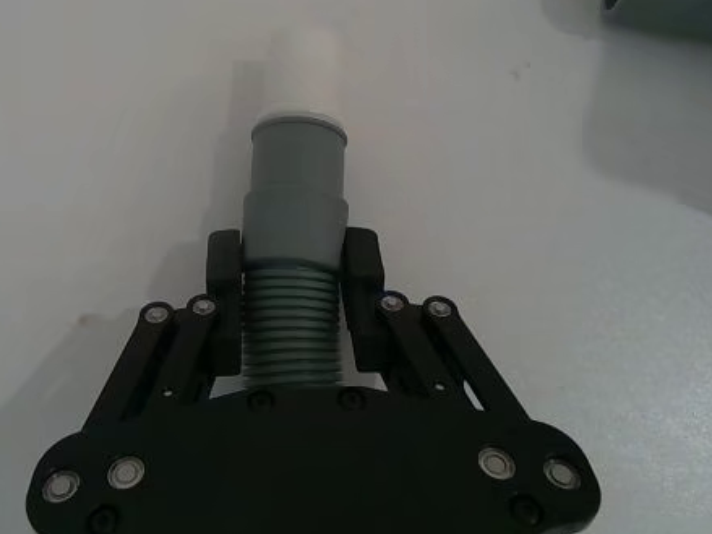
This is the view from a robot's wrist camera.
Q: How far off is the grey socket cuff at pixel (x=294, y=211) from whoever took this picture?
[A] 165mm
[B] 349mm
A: A
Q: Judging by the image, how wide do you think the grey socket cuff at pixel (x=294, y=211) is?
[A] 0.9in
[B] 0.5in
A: A
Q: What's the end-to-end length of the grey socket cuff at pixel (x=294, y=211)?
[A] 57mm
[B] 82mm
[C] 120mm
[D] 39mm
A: D
